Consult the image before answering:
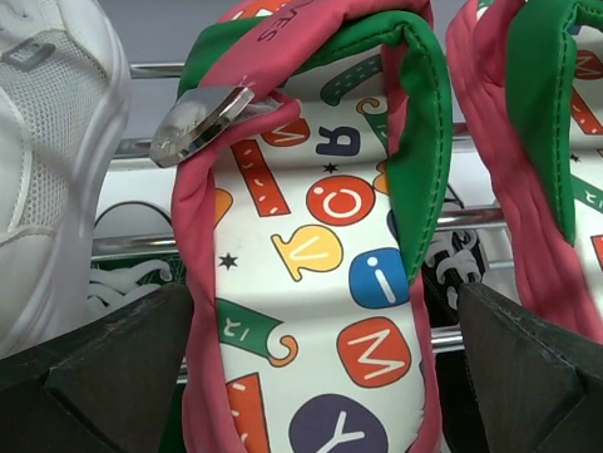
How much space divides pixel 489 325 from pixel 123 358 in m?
0.09

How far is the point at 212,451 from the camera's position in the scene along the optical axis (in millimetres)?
139

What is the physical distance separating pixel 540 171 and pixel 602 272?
0.04m

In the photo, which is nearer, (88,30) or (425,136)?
(425,136)

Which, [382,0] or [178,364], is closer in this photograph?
[178,364]

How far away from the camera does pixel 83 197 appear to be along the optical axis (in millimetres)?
198

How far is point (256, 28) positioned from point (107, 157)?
94 millimetres

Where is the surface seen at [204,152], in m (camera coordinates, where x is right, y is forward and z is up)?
(-0.030, 0.157, 0.023)

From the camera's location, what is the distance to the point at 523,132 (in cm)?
18.5

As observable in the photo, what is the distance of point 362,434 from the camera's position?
0.13m

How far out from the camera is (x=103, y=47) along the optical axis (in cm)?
23.4

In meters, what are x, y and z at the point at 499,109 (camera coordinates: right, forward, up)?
(0.088, 0.211, 0.052)

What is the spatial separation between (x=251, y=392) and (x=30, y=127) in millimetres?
111

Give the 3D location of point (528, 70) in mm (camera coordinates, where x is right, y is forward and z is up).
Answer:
(85, 179, 59)

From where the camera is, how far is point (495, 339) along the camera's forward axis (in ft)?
0.37

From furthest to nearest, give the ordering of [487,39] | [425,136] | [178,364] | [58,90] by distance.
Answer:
[487,39] → [58,90] → [425,136] → [178,364]

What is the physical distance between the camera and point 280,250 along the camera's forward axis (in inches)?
6.34

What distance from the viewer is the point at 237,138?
0.16m

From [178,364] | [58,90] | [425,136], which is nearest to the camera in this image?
[178,364]

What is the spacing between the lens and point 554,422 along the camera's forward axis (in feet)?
0.27

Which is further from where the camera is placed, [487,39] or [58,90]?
[487,39]

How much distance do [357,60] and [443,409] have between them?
0.688 ft

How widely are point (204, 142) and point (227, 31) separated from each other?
0.07 meters
